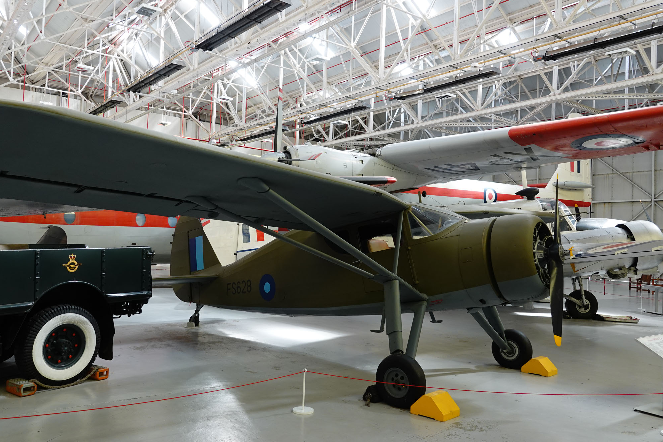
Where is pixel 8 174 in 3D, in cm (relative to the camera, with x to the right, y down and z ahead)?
(-256, -37, 369)

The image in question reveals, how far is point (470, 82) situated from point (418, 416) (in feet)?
36.5

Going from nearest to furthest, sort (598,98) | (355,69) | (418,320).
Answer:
(418,320)
(598,98)
(355,69)

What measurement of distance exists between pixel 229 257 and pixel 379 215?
7.11 m

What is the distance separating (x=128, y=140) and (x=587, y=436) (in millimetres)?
4404

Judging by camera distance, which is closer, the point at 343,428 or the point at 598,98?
the point at 343,428

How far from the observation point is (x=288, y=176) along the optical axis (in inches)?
175

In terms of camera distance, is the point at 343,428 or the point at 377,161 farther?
the point at 377,161

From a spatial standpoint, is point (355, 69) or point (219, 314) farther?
point (355, 69)

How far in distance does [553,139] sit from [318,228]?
18.5 ft

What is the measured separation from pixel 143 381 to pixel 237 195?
2431 millimetres

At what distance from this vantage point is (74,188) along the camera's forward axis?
13.7 feet

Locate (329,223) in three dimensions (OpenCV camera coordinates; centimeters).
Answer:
(-3, 4, 600)

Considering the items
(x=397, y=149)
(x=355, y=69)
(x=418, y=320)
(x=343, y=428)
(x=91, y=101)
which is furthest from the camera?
(x=91, y=101)

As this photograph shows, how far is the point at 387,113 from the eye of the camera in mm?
24246

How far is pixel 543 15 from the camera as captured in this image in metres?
16.1

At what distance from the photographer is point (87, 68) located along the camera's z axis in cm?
1921

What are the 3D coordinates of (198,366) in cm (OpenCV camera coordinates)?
(-173, 188, 607)

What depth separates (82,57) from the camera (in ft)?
61.5

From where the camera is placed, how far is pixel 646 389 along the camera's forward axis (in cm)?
556

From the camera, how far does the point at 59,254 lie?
5142mm

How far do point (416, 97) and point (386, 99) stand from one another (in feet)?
4.36

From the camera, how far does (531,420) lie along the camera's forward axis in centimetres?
441
